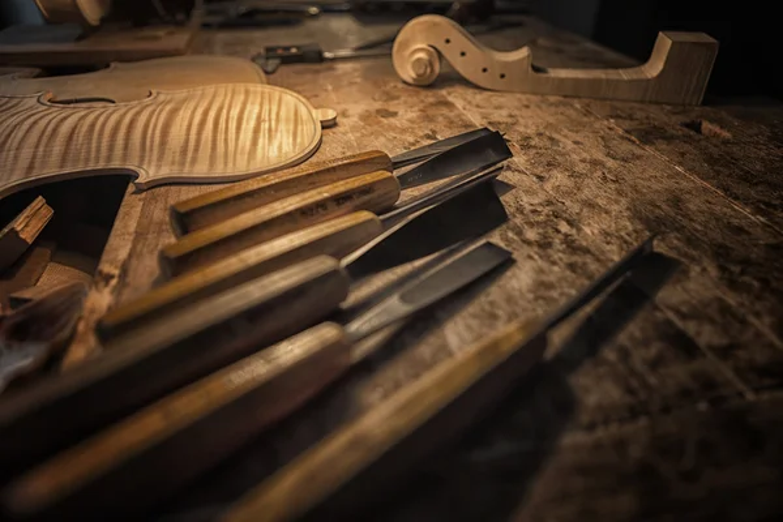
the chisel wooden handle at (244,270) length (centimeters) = 12.6
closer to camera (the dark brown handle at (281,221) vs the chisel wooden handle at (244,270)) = chisel wooden handle
